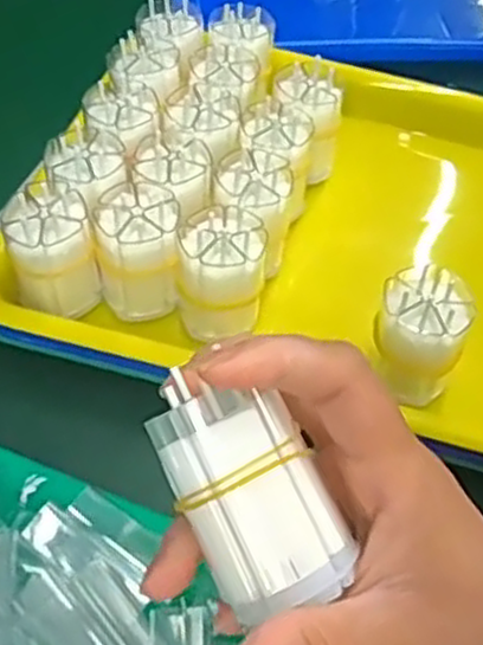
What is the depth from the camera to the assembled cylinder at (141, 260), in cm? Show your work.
Edge pixels: (136, 182), (136, 321)
Real size parallel to the image plane ~ 6.8 cm
Size in the image = 321 - 182 = 139 px
Focal length ~ 840 px
Depth = focal length * real size / size in the image = 840 * 6.8 / 139 = 41.1 cm
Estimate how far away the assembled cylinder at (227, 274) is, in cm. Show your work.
Edge pixels: (223, 206), (218, 341)
Real size parallel to the image plane ~ 6.5 cm
Size in the image = sqrt((223 - 218)**2 + (341 - 206)**2) = 135 px
Depth = focal length * real size / size in the image = 840 * 6.5 / 135 = 40.4 cm
